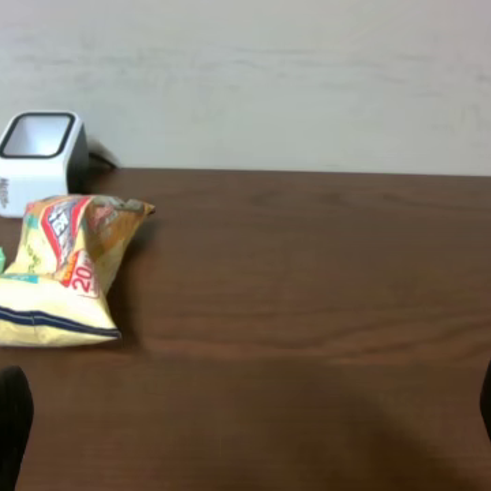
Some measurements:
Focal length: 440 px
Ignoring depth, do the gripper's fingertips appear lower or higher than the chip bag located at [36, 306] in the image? lower
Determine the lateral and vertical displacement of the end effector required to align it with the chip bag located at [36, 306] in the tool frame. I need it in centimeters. left by 14.0 centimeters, down by 8.6 centimeters
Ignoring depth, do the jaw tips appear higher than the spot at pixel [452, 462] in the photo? yes
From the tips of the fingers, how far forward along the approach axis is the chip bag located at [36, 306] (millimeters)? 172 millimeters
